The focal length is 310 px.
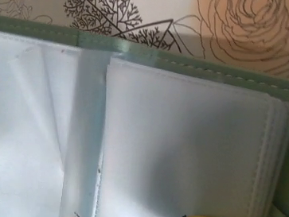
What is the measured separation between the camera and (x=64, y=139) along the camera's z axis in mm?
119

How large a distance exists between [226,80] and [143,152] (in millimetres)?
35

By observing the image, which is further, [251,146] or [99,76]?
[99,76]

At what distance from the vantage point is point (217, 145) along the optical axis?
0.087 metres

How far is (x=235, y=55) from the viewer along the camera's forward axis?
0.089 meters

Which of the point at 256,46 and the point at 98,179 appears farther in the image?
the point at 98,179

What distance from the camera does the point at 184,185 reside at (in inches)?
3.76

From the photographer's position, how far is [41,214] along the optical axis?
0.126 metres

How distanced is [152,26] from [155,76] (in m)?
0.022

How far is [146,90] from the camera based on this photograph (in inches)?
3.87

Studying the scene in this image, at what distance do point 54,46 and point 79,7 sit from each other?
31 mm

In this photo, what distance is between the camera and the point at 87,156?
11.9 cm

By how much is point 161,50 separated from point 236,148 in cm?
4.0

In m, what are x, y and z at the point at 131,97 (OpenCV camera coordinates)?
(-0.005, -0.004, 0.102)

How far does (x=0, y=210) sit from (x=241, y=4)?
4.68 inches

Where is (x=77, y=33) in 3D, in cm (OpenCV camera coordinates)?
(-2.6, -2.8, 11.8)

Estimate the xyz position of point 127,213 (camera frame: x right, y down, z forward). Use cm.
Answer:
(-0.6, 3.8, 11.1)

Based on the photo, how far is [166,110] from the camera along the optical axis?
0.095m

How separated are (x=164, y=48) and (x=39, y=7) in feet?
0.272

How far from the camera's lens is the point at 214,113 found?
0.285ft

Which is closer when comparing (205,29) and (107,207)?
(205,29)
